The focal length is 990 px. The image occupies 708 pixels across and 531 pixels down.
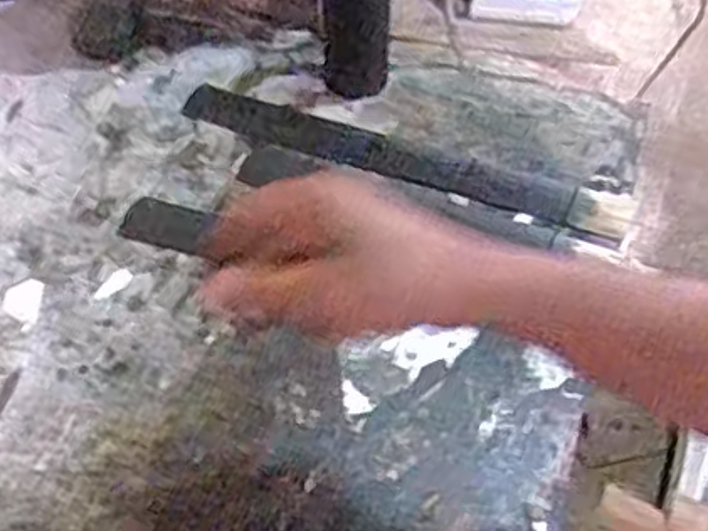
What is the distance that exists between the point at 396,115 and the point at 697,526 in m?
0.529

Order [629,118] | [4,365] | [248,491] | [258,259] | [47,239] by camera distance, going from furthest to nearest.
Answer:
[629,118]
[47,239]
[4,365]
[248,491]
[258,259]

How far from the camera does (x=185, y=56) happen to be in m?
0.849

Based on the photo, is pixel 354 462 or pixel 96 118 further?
pixel 96 118

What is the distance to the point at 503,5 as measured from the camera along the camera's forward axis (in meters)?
1.240

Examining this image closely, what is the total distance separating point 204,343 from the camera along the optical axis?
64.1 cm

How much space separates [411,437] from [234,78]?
37.6 cm

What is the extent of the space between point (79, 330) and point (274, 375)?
13.7 cm

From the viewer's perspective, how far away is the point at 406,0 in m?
1.216

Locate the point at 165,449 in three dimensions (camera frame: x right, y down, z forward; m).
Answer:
(-0.112, 0.109, 0.588)

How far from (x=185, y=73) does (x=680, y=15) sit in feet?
2.746

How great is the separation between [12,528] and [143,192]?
27.7 centimetres

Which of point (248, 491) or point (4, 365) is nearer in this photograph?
point (248, 491)

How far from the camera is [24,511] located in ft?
1.844

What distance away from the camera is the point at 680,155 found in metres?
1.277

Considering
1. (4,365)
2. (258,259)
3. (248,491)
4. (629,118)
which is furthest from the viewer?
(629,118)

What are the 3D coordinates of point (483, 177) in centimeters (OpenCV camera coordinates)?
(9.8, -6.7, 74.9)

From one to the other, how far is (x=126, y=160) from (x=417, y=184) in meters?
0.225

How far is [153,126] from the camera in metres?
0.786

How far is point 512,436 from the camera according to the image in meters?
0.592

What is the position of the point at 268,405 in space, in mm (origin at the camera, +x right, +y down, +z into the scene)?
(-53, 86, 609)

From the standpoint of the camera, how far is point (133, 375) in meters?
0.627
